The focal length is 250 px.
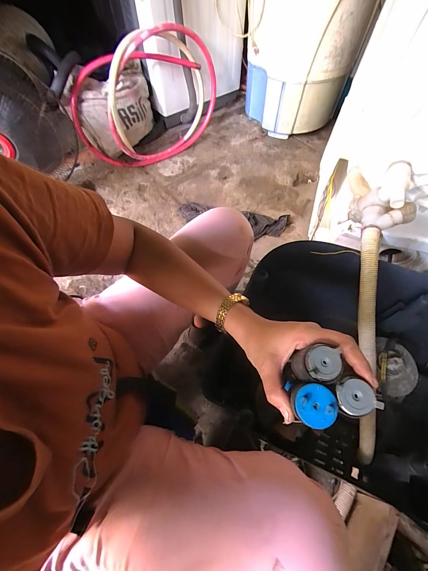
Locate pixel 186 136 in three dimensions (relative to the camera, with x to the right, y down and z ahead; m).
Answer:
(-0.143, -0.801, 1.353)

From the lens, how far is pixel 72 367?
0.796 feet

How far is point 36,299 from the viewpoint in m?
0.223

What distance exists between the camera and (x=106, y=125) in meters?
1.069

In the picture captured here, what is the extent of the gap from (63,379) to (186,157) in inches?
50.44

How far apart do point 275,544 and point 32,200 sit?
37.7 centimetres

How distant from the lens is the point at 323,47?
101.2 cm

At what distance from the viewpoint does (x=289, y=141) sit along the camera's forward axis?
1.374 metres

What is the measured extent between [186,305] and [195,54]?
117.2 centimetres

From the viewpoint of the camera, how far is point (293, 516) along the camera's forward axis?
24.9cm

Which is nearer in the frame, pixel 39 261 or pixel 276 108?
pixel 39 261

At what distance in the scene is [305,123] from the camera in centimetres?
128.5

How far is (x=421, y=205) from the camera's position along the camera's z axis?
2.026 feet

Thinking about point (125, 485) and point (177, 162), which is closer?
point (125, 485)

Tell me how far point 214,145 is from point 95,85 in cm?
57.1

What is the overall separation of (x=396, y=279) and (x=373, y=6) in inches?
46.88

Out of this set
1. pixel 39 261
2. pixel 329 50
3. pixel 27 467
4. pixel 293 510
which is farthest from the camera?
pixel 329 50

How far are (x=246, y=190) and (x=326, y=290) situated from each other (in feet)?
2.444

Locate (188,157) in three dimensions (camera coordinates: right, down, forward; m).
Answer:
(-0.125, -0.651, 1.282)

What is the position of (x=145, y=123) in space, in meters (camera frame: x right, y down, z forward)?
(-0.319, -0.765, 1.194)

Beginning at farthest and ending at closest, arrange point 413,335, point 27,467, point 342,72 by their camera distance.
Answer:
point 342,72 > point 413,335 > point 27,467

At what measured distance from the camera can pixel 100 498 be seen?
1.101 ft

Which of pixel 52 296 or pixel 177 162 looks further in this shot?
pixel 177 162
